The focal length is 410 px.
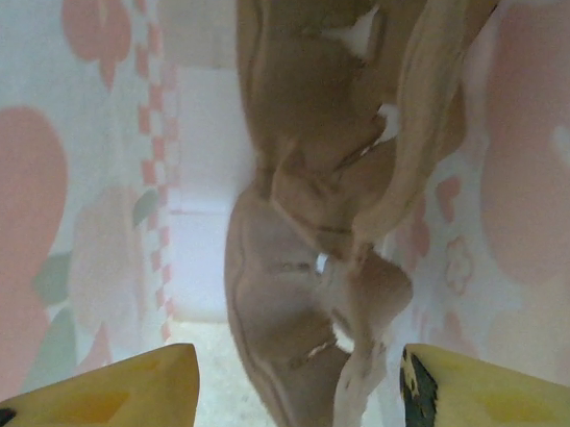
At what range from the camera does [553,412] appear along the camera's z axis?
0.062 meters

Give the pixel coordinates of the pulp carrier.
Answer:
(318, 230)

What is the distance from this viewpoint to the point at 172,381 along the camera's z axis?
7.7 centimetres

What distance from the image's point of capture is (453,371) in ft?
0.245

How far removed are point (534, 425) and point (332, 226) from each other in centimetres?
7.3

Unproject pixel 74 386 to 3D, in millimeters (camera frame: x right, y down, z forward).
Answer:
(-37, 30, 72)

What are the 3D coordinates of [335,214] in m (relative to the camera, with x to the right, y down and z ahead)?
(0.015, 0.000, 0.122)

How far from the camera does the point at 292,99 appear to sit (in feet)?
0.456

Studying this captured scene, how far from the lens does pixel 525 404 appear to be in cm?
6.7

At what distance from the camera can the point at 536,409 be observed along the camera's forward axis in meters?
0.065

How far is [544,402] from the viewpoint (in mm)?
64

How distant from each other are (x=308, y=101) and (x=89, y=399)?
107mm

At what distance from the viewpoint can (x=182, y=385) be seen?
0.083 meters
